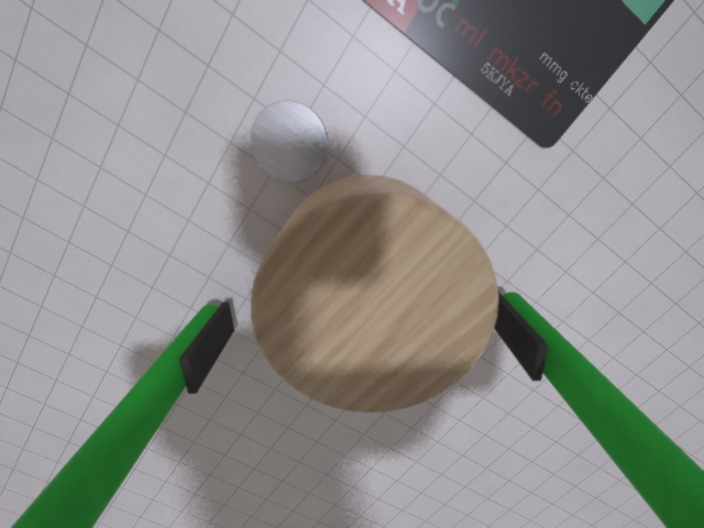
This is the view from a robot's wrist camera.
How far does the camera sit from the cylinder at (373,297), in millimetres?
77 mm.
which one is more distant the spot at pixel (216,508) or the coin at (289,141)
The spot at pixel (216,508).
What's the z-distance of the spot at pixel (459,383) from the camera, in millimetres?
132 mm.
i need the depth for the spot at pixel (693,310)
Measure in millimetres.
123 mm.
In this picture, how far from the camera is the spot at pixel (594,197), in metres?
0.107 m.
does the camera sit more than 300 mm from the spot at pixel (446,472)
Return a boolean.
False
